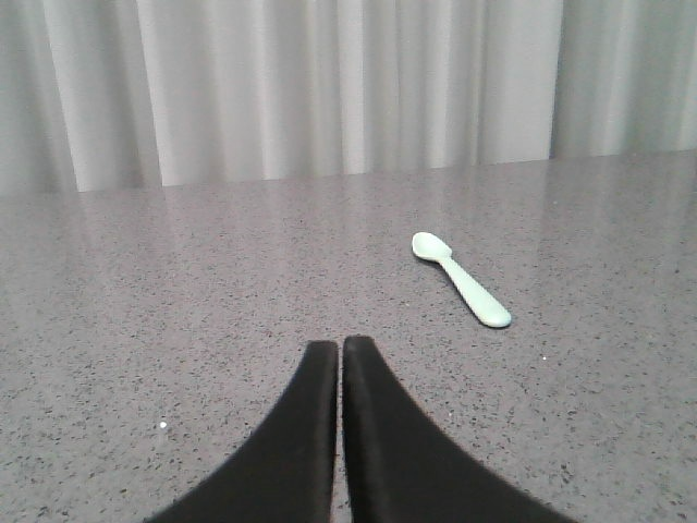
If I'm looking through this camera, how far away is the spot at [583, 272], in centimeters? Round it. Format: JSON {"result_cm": 45}
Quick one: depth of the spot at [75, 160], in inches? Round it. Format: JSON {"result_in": 30}
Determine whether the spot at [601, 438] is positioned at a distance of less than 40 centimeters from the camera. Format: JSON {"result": true}
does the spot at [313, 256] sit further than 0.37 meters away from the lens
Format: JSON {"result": true}
